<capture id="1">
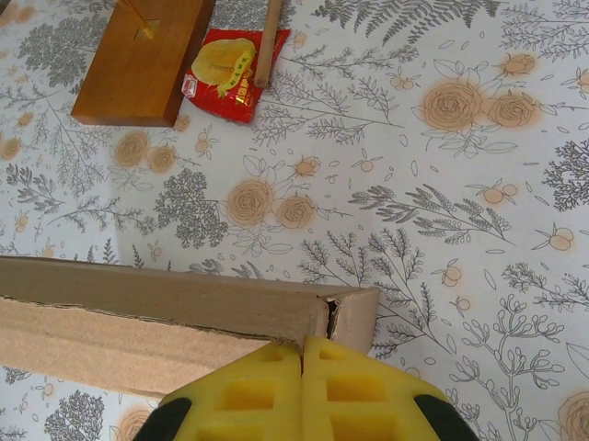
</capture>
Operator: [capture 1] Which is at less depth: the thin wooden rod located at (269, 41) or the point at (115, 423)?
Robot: the point at (115, 423)
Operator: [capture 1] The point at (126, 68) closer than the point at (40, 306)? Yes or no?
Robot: no
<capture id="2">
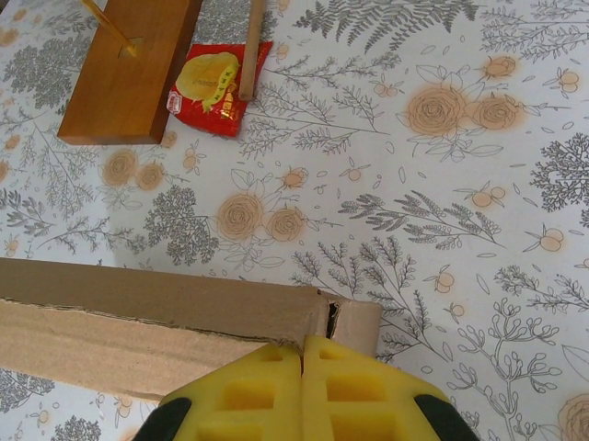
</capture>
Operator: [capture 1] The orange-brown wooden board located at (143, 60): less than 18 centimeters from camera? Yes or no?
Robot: no
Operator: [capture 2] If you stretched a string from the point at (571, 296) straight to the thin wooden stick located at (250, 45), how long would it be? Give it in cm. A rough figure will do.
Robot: 31 centimeters
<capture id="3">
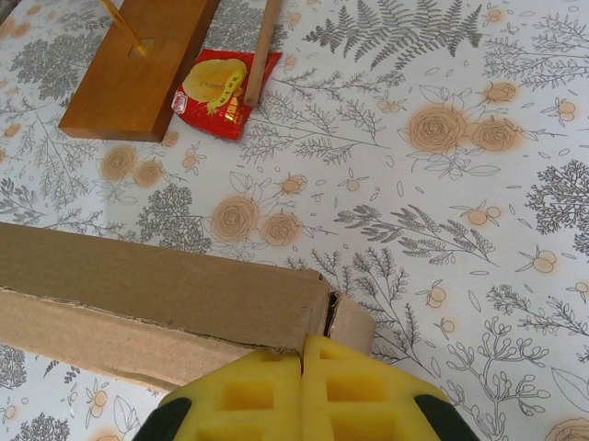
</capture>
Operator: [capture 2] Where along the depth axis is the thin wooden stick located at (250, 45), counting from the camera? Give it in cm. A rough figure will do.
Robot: 32 centimeters
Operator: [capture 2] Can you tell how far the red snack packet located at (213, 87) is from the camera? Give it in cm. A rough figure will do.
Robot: 32 centimeters
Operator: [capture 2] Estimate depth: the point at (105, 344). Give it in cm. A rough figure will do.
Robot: 11 centimeters
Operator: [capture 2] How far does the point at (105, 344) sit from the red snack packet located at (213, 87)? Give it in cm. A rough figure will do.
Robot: 26 centimeters
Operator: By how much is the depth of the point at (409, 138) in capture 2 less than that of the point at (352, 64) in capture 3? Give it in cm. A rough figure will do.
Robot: 5 centimeters
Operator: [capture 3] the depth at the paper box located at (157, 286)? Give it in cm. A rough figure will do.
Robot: 11 centimeters
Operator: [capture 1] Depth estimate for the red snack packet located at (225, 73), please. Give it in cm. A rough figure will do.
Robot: 32 centimeters
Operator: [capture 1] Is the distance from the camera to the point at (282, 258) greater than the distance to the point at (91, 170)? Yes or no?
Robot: no
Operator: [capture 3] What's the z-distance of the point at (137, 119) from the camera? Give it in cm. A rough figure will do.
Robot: 34 centimeters
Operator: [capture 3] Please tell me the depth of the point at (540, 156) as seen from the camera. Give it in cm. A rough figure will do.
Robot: 25 centimeters
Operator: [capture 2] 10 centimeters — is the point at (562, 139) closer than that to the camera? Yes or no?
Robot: no
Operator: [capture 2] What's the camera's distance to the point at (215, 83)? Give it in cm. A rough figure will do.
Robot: 32 centimeters
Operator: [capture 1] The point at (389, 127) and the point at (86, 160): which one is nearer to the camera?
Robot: the point at (389, 127)
